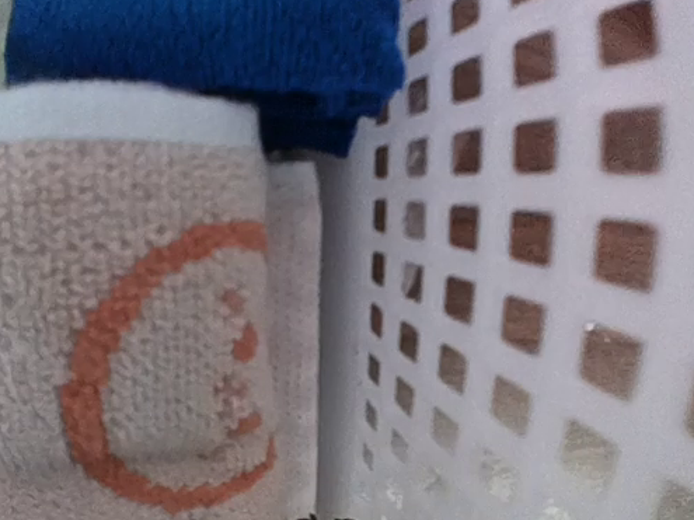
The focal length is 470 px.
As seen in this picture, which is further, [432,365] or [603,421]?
[432,365]

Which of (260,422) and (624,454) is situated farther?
(260,422)

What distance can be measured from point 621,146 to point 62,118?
0.059 meters

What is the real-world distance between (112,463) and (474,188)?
6.1cm

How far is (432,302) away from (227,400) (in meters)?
0.035

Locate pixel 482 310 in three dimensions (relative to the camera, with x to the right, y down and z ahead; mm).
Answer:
(18, 7, 61)

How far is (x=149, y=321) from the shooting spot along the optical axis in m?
0.054

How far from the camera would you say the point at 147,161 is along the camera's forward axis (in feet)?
0.173

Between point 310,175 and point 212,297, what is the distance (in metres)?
0.056

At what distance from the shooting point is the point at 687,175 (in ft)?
0.106

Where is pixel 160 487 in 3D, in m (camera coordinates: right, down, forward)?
(-0.026, 0.032, 0.057)

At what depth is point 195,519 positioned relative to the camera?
0.060m

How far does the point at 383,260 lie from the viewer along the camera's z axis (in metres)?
0.090

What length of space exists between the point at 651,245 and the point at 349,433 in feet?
0.291

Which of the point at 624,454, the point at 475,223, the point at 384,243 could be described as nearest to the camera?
the point at 624,454

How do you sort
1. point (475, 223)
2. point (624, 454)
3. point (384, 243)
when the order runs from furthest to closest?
point (384, 243) → point (475, 223) → point (624, 454)

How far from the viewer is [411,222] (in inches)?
3.11

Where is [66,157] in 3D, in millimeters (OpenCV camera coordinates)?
(-32, -12, 46)

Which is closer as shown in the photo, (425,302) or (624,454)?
(624,454)

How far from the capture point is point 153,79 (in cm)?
5.5

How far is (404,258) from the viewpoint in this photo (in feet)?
0.268

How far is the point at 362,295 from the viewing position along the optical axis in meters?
0.100

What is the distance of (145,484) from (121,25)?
0.061m
